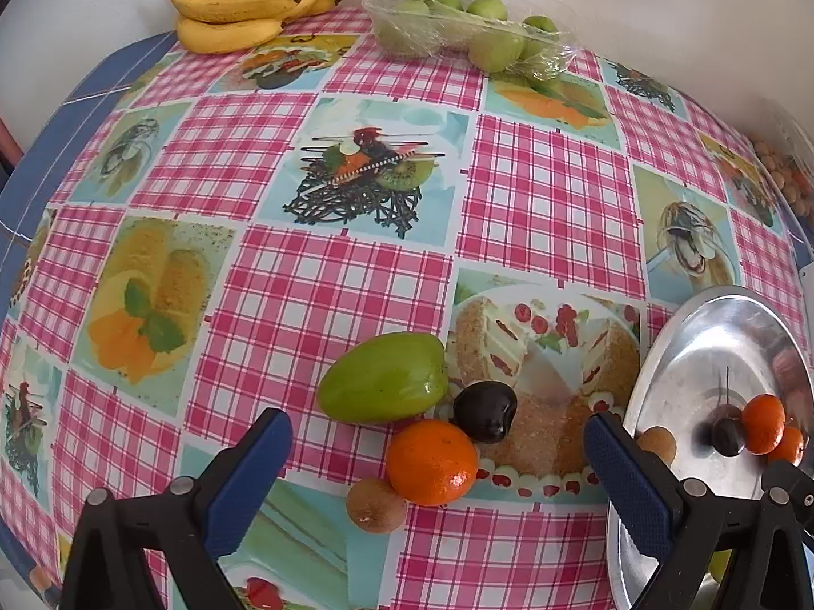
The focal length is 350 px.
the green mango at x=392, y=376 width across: 3.5cm
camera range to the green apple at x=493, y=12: 25.3cm
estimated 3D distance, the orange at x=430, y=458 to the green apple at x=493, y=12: 37.8cm
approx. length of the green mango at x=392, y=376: 5.3cm
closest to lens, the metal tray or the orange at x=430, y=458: the orange
